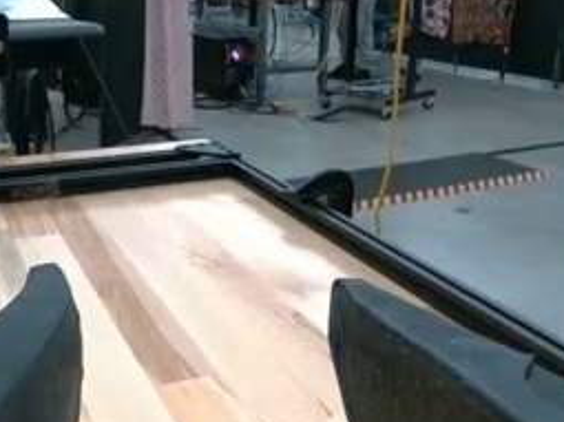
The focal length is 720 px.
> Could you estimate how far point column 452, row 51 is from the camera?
6.0 m
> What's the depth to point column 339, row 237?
0.7 m
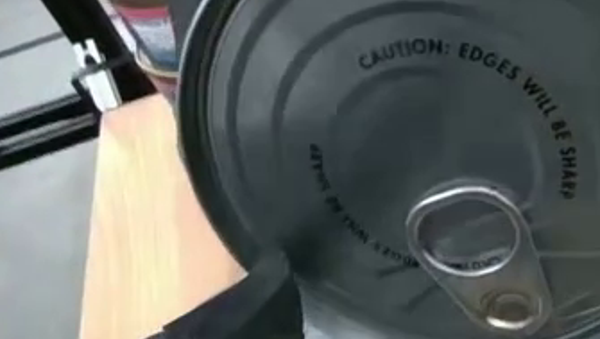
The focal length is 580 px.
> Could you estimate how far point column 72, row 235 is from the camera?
1.7 m
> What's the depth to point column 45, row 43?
2.4 m
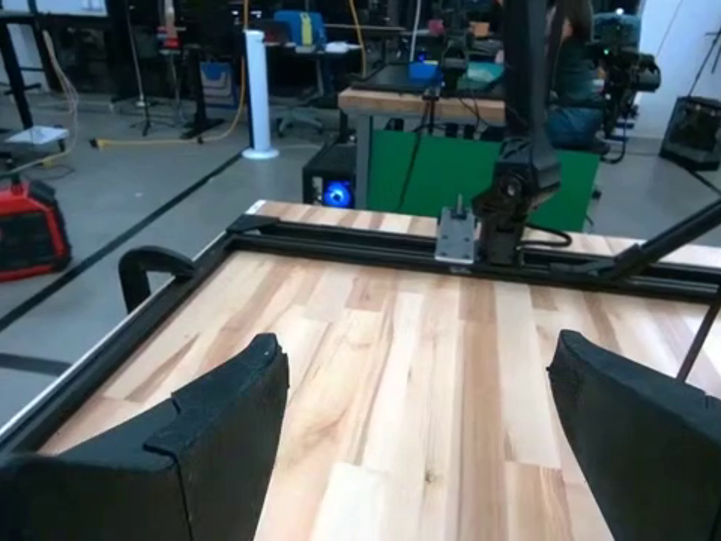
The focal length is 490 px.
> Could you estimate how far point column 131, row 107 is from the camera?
5.0 m
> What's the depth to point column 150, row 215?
2.9 m
